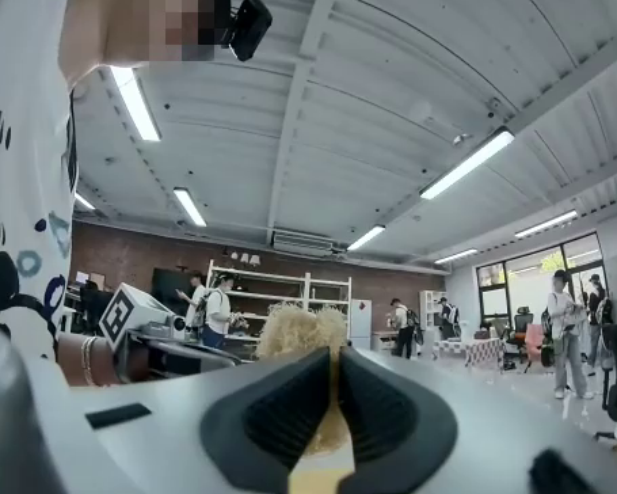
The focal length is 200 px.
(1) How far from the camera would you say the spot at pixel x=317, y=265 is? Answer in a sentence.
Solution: I'd say 4.95 m.
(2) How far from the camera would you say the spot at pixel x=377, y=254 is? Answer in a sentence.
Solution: I'd say 5.13 m.
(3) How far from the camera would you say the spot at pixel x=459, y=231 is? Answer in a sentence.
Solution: I'd say 3.68 m.
